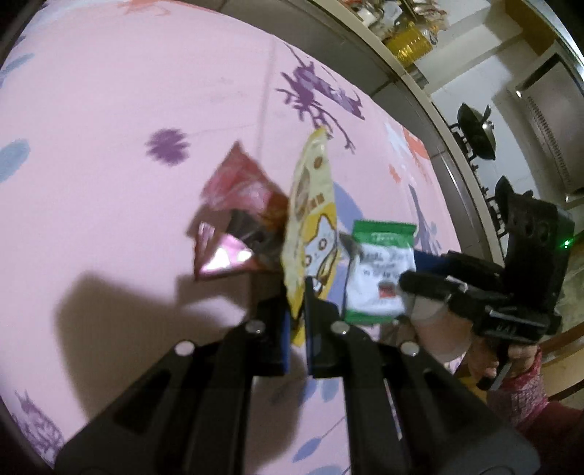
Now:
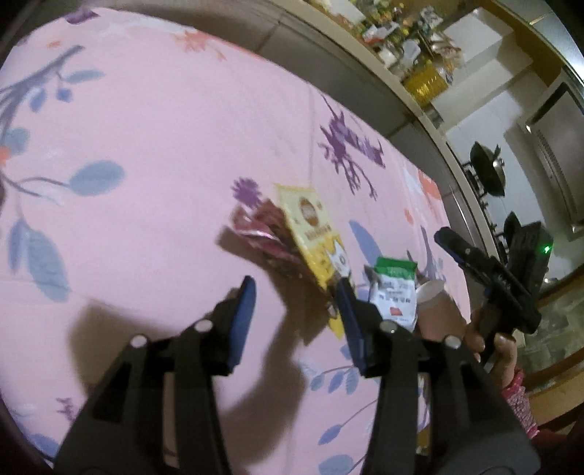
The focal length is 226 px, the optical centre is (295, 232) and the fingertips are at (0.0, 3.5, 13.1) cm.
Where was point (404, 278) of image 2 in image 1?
[398, 246]
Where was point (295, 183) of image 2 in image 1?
[239, 130]
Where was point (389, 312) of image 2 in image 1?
[377, 293]
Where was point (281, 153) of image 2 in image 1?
[225, 98]
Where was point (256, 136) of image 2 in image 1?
[192, 81]
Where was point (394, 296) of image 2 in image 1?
[384, 270]
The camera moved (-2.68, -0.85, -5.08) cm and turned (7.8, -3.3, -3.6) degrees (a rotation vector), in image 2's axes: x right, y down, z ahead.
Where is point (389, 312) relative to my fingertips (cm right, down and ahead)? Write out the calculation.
Same point in image 1: (377, 293)
Lens distortion: too large to triangulate
Estimated depth ≈ 19.7 cm
Right of the camera ≈ 9.2 cm
Down from the camera ≈ 7.9 cm
From the fingertips = (right, down, depth) − fingertips = (9.2, 7.9, 19.7) − (0.0, 3.5, 13.1) = (9.2, 4.4, 6.6) cm
Is that point where the fingertips would close? no
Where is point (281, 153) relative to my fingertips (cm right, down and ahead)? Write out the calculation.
Same point in image 1: (225, 98)
Lens distortion: too large to triangulate
Estimated depth ≈ 21.2 cm
Right of the camera ≈ -1.4 cm
Down from the camera ≈ -7.7 cm
From the fingertips = (right, down, depth) − fingertips = (-1.4, -7.7, 21.2) − (0.0, 3.5, 13.1) = (-1.4, -11.2, 8.1) cm
Is that point where the fingertips would close? no
